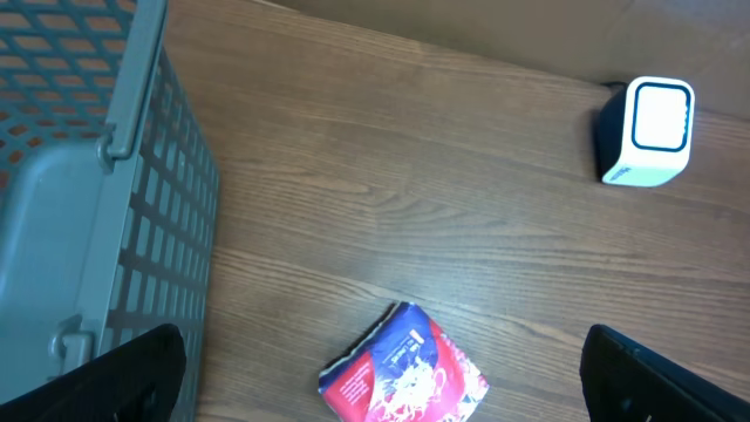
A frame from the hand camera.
**If we only count the gripper's forward direction, how far is the grey basket located at (x=110, y=175) from the fingertips? In centimetres, please. Leave out the unit.**
12.5

**What's the horizontal offset of the grey basket located at (x=110, y=175) from the tool tip in this view? In centimetres, please.**
left by 14.6

